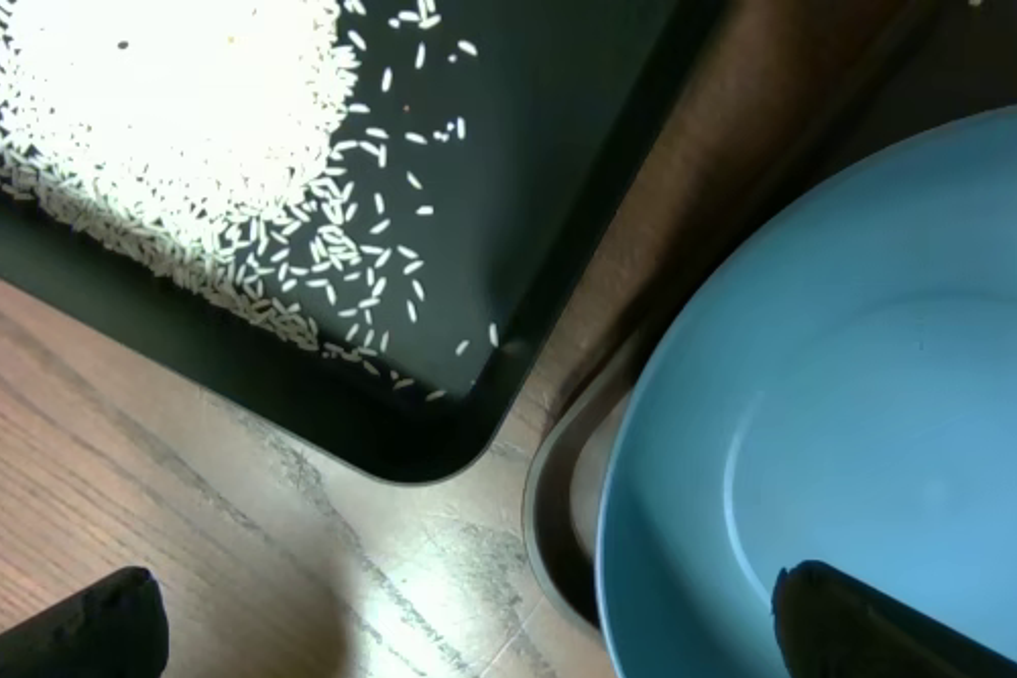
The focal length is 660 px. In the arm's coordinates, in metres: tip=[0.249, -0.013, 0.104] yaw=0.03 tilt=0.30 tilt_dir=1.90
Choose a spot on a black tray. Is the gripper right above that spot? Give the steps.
Black tray: pixel (566, 90)
Spot straight below the gripper: (488, 444)
Gap right in the image ≈ 0.019 m
Gap up in the image ≈ 0.094 m
Image right, in the arm's axes = (cos(yaw), sin(yaw)) = (cos(0.03), sin(0.03)) = (1.000, 0.030)
Image up, in the arm's axes = (-sin(yaw), cos(yaw)) = (-0.030, 1.000)
Move = gap right * image right + gap up * image up = 0.019 * (1.000, 0.030) + 0.094 * (-0.030, 1.000) = (0.016, 0.095) m
Target = tip + move = (0.249, -0.013) + (0.016, 0.095) = (0.265, 0.082) m
Length of the move = sqrt(0.016^2 + 0.095^2) = 0.096 m
Lined up (within 0.02 m)? 0.096 >= 0.02, so no
